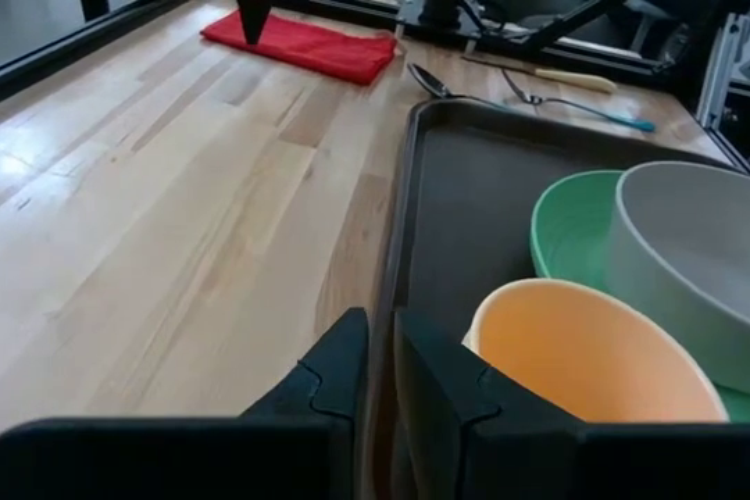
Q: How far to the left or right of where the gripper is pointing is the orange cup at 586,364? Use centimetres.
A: That's 9.1 centimetres to the right.
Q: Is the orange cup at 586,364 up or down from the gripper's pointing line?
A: Shift down.
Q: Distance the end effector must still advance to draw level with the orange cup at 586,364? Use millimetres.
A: The orange cup at 586,364 is 64 millimetres ahead.
